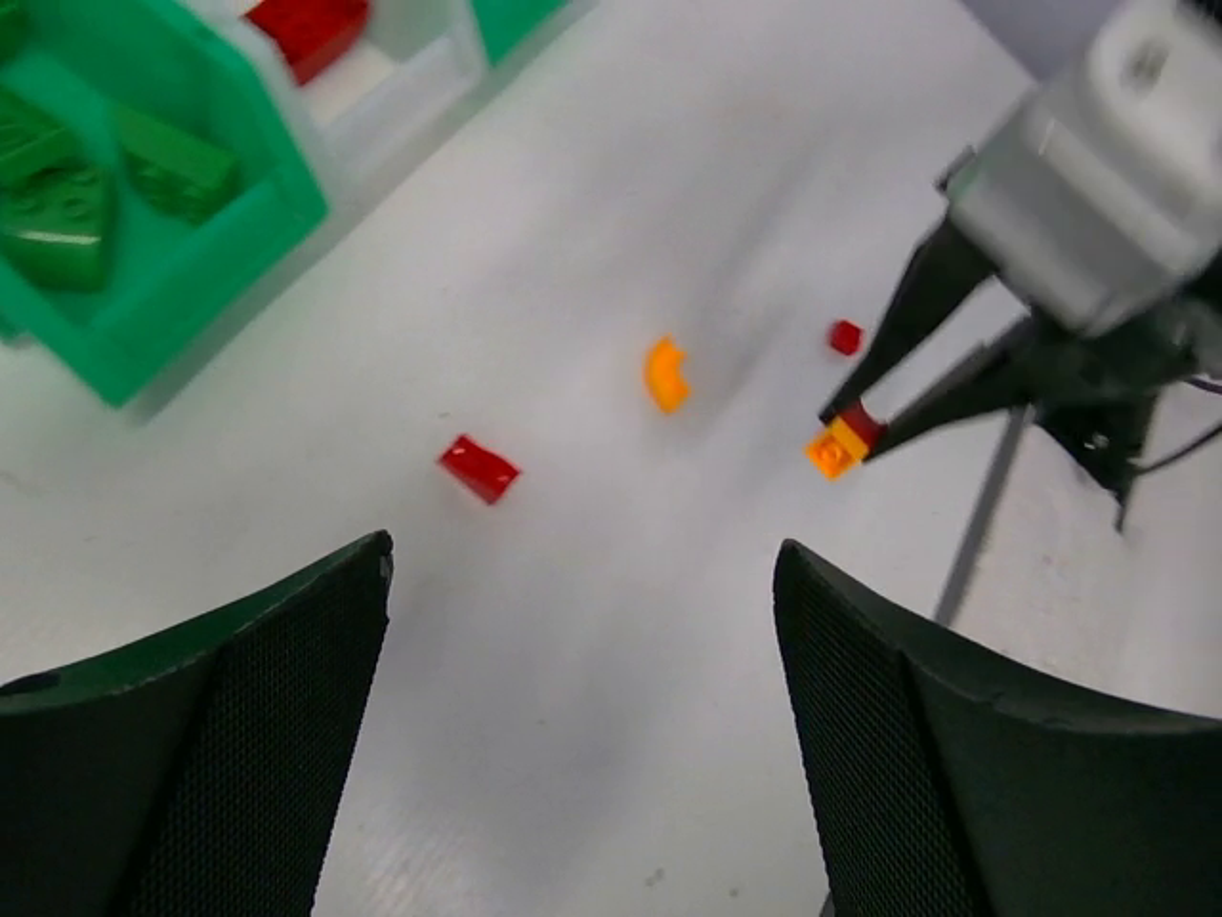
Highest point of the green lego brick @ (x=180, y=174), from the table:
34 millimeters
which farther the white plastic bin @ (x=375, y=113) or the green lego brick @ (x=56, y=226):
the white plastic bin
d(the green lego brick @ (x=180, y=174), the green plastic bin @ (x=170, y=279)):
52 millimeters
